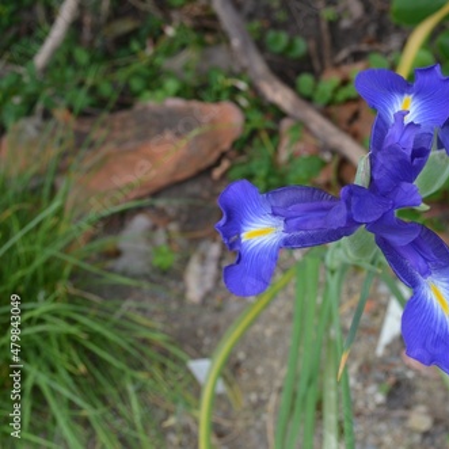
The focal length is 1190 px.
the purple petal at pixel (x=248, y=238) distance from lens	0.398 m
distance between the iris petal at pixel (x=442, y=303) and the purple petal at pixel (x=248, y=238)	0.068 m
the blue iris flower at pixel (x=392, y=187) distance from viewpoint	0.382 m
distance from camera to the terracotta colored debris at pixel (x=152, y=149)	0.715 m
